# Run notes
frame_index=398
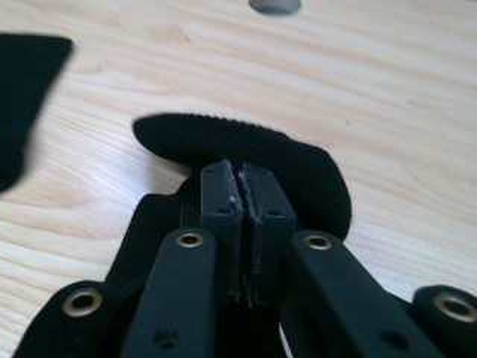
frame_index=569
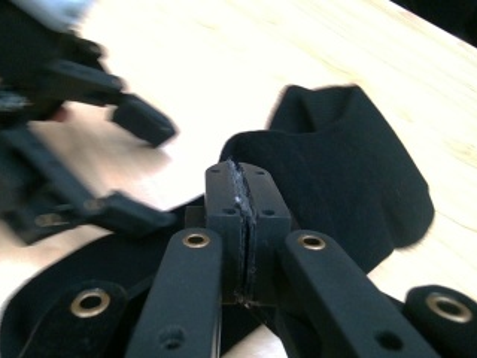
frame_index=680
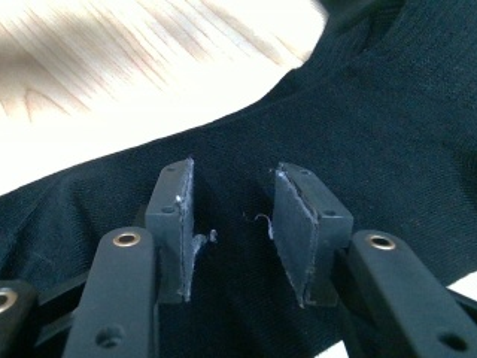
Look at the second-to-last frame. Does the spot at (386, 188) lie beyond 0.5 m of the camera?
No
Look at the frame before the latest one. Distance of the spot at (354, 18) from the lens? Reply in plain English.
The scene depth at the spot at (354, 18) is 0.380 m.
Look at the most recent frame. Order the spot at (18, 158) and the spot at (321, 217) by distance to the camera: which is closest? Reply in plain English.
Looking at the spot at (18, 158) and the spot at (321, 217), the camera sits closer to the spot at (321, 217).
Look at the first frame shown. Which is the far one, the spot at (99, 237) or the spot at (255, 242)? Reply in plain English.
Of the spot at (99, 237) and the spot at (255, 242), the more remote from the camera is the spot at (99, 237).
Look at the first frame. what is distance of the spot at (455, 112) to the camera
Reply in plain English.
In camera coordinates, the spot at (455, 112) has a depth of 0.235 m.
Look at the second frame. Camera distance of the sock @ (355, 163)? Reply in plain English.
In camera coordinates, the sock @ (355, 163) has a depth of 0.235 m.
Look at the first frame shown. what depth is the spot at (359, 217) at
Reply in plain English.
Looking through the camera, the spot at (359, 217) is about 0.183 m away.
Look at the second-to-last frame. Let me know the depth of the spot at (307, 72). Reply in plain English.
The camera's distance to the spot at (307, 72) comes out to 0.304 m.
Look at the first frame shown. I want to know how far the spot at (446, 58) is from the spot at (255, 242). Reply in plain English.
A straight line from the spot at (446, 58) to the spot at (255, 242) would be 0.270 m long.
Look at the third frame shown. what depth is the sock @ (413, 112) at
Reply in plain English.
From where the picture was taken, the sock @ (413, 112) is about 0.133 m away.
